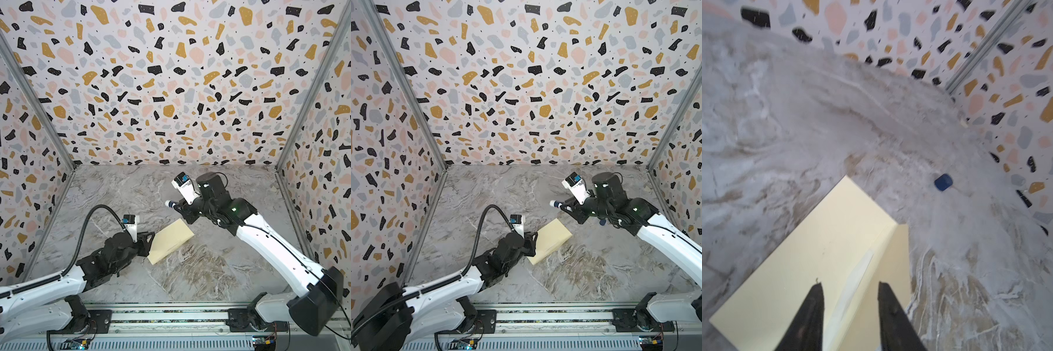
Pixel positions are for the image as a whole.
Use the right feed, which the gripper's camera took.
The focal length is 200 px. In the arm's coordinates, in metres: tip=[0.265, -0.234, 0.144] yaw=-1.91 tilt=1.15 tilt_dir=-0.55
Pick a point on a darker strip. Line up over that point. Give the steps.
Darker strip: at (898, 258)
Spot straight below the gripper: (791, 321)
Error right in the image ≈ 0.132 m
Error up in the image ≈ 0.070 m
Image right, in the arm's axes = (cos(yaw), sin(yaw)) = (cos(-1.91), sin(-1.91)) = (-0.333, -0.943)
Image up, in the arm's axes = (-sin(yaw), cos(yaw)) = (0.943, -0.333)
Move = error right × image right + error up × image up = 0.132 × (-0.333, -0.943) + 0.070 × (0.943, -0.333) = (0.022, -0.148) m
Target = tip + move = (0.265, -0.234) + (0.022, -0.148) = (0.287, -0.382) m
Distance to move = √(0.022² + (-0.148)²) = 0.150 m
Lined up already (within 0.02 m)? 0.150 ≥ 0.02, so no
